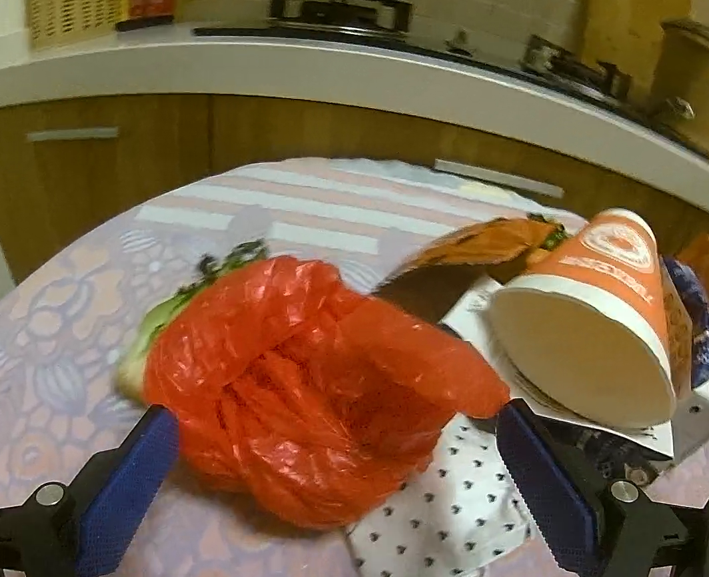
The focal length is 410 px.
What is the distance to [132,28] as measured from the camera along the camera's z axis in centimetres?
57.5

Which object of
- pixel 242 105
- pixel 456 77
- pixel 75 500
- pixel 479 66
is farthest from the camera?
pixel 479 66

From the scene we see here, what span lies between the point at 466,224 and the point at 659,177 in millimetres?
273

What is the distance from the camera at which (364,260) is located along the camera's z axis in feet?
0.835

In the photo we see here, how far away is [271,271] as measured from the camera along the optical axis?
0.440 ft

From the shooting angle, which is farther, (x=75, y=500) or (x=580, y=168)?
(x=580, y=168)

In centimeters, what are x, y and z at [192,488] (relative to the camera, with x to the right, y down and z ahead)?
(-6.1, 7.6, 13.3)

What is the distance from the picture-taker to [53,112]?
34.1 centimetres

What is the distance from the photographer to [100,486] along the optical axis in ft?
0.219

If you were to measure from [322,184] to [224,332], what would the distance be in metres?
0.219

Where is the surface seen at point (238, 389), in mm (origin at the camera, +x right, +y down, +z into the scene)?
(-36, 31, 122)

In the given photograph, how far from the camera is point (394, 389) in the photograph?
11.8 centimetres

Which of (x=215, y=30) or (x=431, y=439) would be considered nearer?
(x=431, y=439)

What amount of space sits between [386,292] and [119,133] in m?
0.345

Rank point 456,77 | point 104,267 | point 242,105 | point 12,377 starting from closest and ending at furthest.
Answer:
point 12,377
point 104,267
point 456,77
point 242,105

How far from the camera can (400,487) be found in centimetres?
13.5

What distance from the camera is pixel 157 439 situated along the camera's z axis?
0.094 m

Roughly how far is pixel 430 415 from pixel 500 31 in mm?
938

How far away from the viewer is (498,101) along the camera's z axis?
332mm

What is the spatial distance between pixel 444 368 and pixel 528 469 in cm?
3.8

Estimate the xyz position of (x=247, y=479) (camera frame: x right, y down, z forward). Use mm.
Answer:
(-32, 58, 111)

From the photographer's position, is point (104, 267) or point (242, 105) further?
point (242, 105)

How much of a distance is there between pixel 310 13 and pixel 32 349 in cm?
59.0
